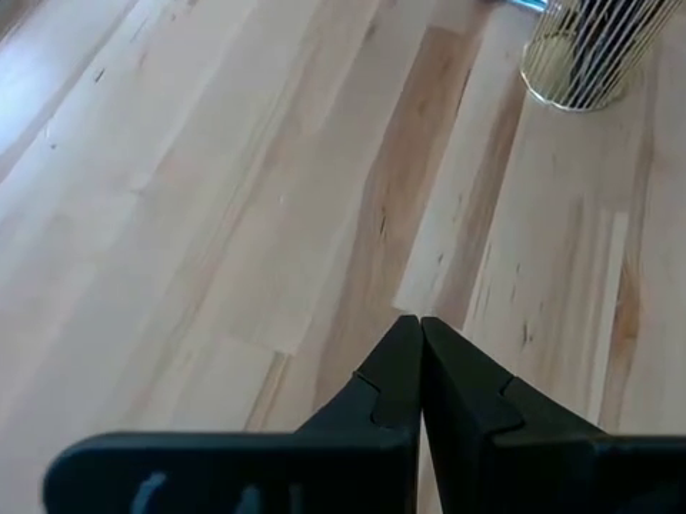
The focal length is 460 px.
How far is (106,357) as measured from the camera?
274 millimetres

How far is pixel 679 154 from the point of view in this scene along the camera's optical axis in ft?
1.026

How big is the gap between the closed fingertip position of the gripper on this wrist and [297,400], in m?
0.170

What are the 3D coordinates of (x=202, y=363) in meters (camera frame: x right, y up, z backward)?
(-0.080, -0.061, -0.271)

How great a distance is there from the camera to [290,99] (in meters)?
0.338

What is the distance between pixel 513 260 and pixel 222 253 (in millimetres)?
184

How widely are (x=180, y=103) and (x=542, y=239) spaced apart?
0.267 metres

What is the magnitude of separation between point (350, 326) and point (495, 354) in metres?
0.087

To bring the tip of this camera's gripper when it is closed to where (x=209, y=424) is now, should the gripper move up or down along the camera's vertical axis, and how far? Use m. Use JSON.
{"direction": "down", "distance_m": 0.072}

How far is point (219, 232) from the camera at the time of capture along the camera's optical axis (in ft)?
0.987

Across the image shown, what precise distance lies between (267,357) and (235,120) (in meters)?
0.169

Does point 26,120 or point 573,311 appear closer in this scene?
point 573,311

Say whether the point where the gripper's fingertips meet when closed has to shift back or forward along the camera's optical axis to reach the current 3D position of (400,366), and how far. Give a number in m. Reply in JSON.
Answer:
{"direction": "back", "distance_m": 0.031}

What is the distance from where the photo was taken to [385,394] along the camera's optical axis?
0.220ft

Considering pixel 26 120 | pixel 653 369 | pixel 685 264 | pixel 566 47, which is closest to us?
pixel 653 369

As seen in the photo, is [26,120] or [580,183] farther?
[26,120]

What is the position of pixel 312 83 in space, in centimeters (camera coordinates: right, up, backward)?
(-2.2, 12.7, -34.4)

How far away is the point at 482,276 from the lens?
284 mm

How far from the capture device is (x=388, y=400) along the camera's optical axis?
0.065 meters

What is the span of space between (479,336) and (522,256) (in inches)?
2.40

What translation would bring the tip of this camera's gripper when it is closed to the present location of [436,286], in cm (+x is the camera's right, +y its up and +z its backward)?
(3.8, 0.2, -17.5)

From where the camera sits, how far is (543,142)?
32.0cm

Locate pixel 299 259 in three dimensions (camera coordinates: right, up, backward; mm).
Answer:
(-27, -1, -292)

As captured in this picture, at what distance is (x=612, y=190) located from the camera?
0.304 metres

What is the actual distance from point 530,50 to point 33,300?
37.9 centimetres

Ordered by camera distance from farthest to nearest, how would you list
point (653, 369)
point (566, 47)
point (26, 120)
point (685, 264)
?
point (26, 120) > point (566, 47) > point (685, 264) > point (653, 369)

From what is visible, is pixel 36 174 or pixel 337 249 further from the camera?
pixel 36 174
